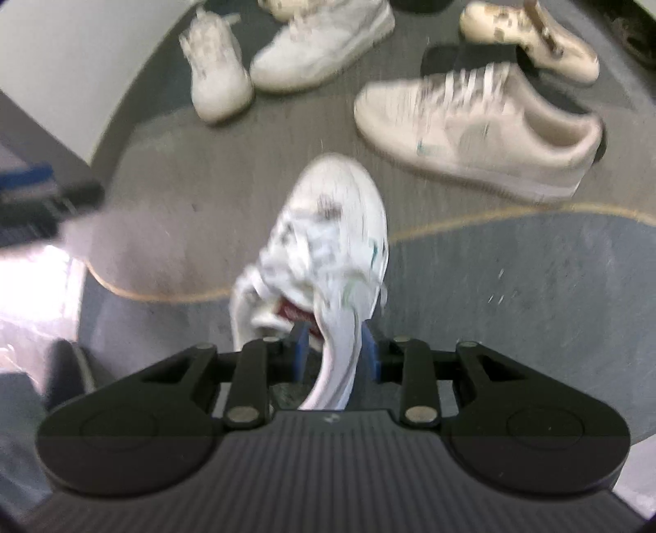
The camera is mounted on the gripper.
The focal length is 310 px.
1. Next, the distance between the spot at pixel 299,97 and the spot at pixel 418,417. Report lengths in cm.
It's about 44.3 cm.
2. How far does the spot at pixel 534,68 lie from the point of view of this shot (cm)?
It's about 28.9 cm away.
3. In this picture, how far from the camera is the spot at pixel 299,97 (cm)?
About 40.3 cm from the camera.
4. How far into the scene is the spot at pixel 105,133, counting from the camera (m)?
The camera is 0.434 m from the spot at pixel 105,133.
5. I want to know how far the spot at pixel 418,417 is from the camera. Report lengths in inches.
2.2 in or so.
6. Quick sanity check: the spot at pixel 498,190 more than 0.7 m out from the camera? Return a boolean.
false
